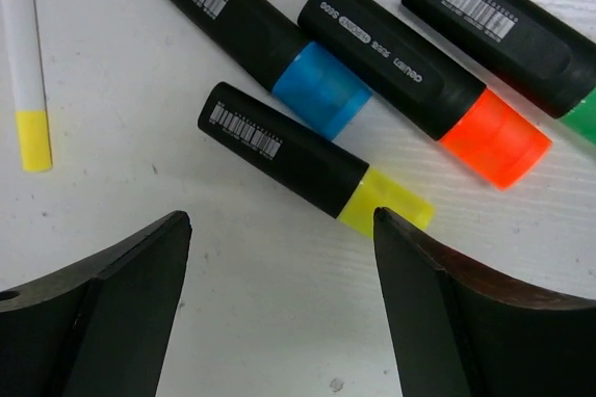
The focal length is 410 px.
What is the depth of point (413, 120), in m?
0.16
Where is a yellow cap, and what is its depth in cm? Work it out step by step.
Pixel: (30, 121)
Edges: (30, 110), (37, 170)
Size in the image = √((37 - 30)² + (170 - 110)²) = 60 px
Real size ≈ 3.0 cm
Depth = focal length · real size / size in the image = 410 · 3.0 / 60 = 20.5 cm
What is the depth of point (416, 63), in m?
0.15
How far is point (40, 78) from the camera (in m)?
0.20
